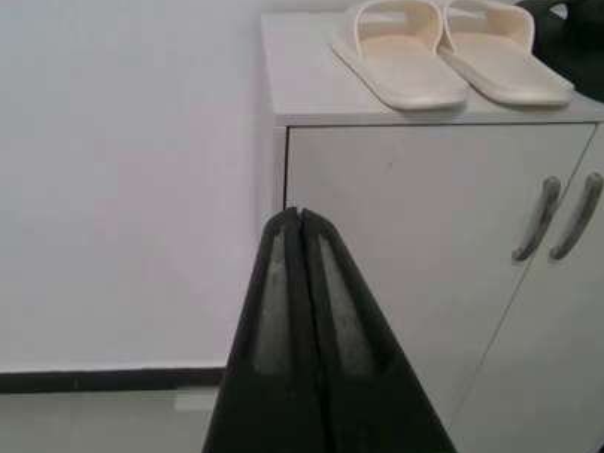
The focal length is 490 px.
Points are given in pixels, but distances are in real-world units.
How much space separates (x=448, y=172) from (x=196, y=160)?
412 mm

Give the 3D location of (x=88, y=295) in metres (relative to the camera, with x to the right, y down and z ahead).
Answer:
(-0.401, 0.129, 0.870)

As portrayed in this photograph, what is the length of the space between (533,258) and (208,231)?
0.494 m

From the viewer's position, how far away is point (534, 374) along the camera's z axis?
0.679 meters

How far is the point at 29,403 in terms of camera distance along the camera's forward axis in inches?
38.91

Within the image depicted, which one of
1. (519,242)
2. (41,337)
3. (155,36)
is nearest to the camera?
(519,242)

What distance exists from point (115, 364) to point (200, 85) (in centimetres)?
64.1

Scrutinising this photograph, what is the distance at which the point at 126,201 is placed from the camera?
0.763 meters

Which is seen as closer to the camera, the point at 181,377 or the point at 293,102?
the point at 293,102

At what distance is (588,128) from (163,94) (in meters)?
0.511

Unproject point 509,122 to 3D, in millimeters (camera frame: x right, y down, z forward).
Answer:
(175, -88, 432)

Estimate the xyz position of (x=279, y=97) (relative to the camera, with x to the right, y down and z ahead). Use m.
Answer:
(-0.020, -0.109, 0.414)

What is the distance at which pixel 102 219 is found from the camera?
30.61 inches

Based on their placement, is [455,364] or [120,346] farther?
[120,346]

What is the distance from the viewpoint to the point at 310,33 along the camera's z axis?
0.562 meters

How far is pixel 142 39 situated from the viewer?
0.633 meters

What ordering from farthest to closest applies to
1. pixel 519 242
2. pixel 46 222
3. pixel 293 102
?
1. pixel 46 222
2. pixel 519 242
3. pixel 293 102

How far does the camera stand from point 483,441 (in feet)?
2.585

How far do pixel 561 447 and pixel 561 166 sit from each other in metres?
0.591

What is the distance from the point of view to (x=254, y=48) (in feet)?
2.142

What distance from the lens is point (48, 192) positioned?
73.5 centimetres

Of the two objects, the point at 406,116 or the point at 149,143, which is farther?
the point at 149,143

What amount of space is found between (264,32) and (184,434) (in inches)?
32.06
